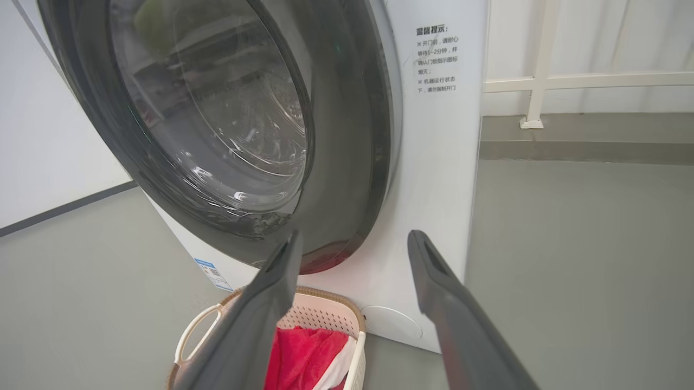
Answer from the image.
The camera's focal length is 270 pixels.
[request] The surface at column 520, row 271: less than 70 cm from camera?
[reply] yep
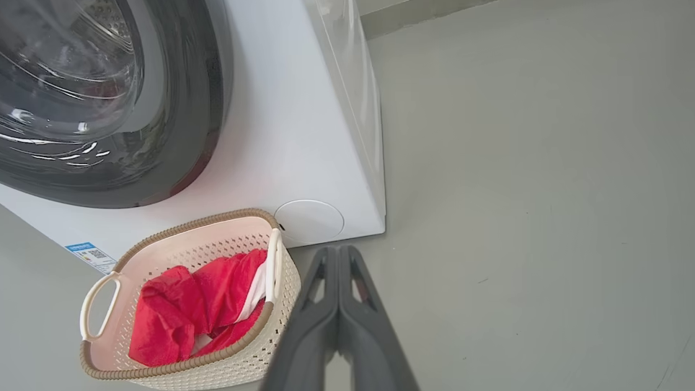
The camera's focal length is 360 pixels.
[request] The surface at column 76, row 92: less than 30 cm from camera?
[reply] nope
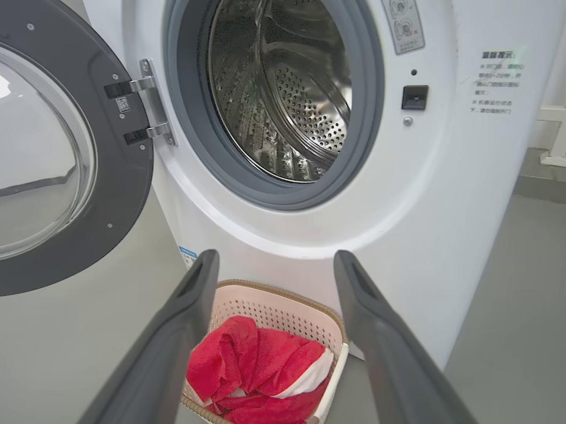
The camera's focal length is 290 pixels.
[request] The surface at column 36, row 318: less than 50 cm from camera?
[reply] nope
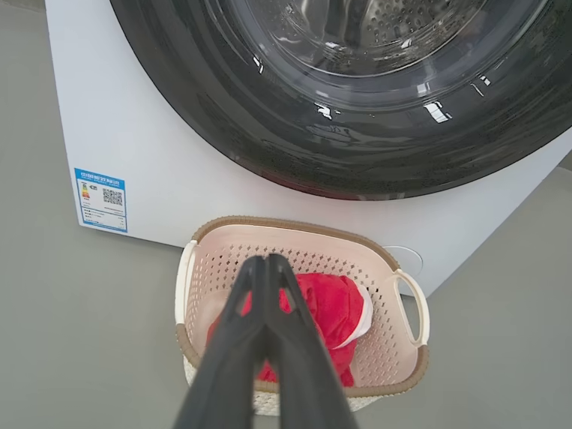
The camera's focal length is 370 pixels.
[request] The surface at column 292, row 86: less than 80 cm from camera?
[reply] yep
